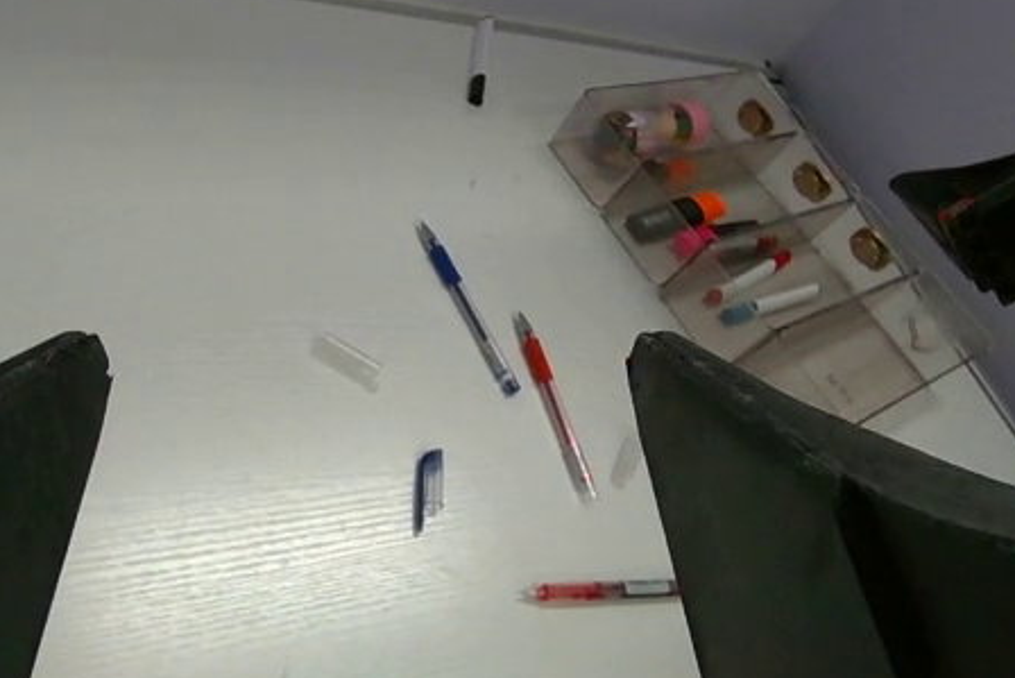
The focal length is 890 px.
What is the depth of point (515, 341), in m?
0.584
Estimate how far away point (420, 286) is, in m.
0.581
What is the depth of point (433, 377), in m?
0.540
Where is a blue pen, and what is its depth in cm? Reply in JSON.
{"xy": [467, 309], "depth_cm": 58.1}
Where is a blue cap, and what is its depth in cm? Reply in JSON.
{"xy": [429, 488], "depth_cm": 48.9}
